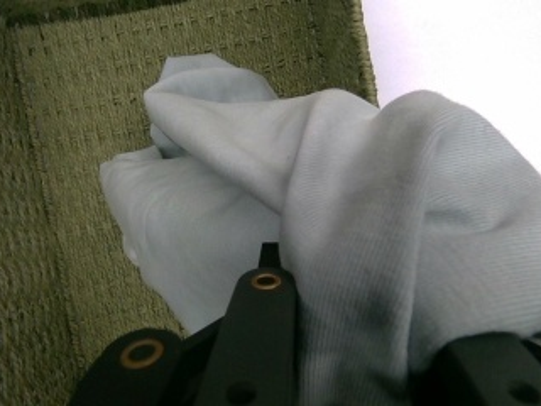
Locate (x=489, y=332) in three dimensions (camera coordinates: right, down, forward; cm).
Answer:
(3.8, 2.2, 6.1)

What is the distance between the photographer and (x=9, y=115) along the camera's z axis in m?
0.28

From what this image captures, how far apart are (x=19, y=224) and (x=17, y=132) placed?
0.07m

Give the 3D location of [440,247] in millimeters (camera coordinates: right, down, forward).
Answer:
(34, 9, 72)

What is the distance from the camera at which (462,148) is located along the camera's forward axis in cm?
7.8

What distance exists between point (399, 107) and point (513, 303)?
0.05 meters

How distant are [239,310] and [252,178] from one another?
51mm

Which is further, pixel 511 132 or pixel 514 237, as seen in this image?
pixel 511 132

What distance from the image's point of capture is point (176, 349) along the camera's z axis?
0.06 metres

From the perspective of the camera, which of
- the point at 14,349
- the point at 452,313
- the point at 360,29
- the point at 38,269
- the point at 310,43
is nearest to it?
the point at 452,313

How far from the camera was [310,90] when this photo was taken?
304 mm

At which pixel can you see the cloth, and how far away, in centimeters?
(408, 254), 7.0 centimeters

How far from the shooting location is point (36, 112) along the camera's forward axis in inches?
12.06

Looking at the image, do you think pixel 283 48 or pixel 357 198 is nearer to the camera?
pixel 357 198

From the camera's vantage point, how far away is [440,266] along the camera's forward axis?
0.07m

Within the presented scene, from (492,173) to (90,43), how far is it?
1.066 feet

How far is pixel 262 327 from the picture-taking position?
6.4 cm

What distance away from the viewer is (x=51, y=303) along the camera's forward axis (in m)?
0.29
